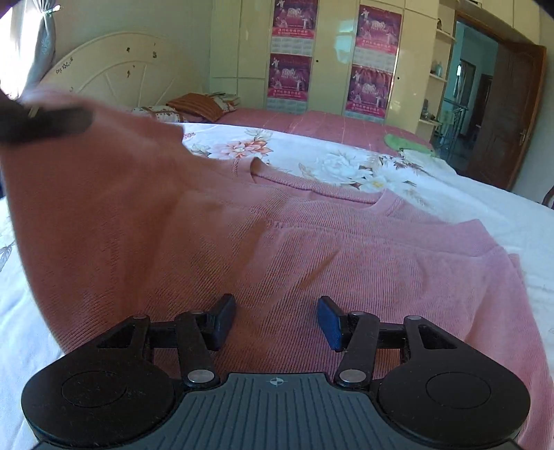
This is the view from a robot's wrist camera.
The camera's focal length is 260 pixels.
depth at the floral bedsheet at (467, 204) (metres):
0.297
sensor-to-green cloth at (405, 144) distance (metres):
1.273
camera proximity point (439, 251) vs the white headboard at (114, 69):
point (439, 251)
